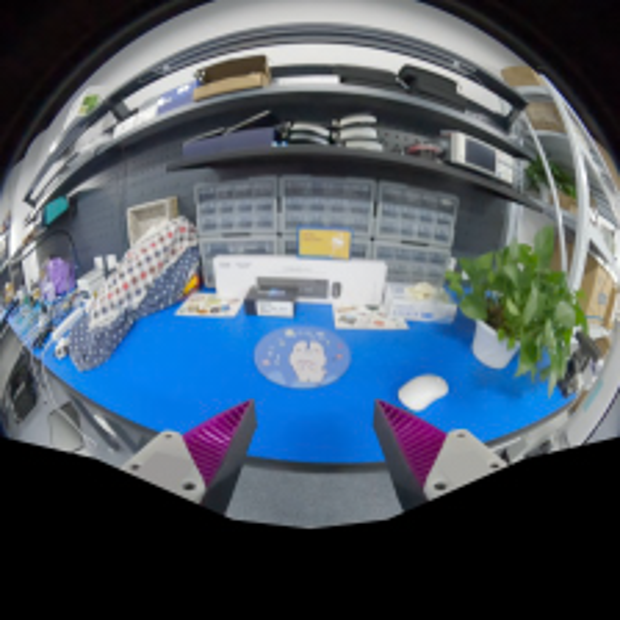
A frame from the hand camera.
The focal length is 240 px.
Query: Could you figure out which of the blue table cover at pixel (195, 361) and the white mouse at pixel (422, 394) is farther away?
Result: My answer is the blue table cover.
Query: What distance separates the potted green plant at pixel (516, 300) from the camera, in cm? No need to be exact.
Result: 36 cm.
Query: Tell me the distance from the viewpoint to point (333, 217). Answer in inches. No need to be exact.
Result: Estimated at 27 in.
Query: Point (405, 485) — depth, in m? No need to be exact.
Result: Point (405, 485) sits about 0.08 m away.
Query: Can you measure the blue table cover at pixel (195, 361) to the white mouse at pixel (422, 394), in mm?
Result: Approximately 485 mm.
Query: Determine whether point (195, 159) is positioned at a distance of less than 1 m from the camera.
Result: yes
